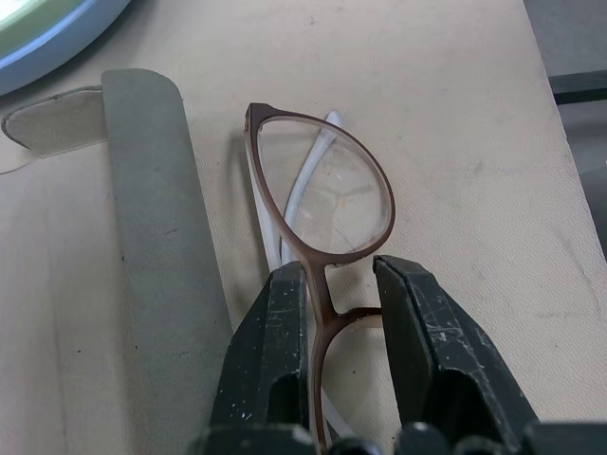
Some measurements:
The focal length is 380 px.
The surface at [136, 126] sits 12.1 centimetres from the camera.
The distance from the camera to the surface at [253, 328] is 7.1 centimetres.
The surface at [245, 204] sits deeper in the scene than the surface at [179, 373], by 3.8 centimetres.
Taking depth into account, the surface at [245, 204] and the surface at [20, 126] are 9.1 centimetres apart.
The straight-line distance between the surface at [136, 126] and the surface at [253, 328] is 8.5 centimetres.
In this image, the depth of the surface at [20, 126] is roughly 13.8 centimetres.
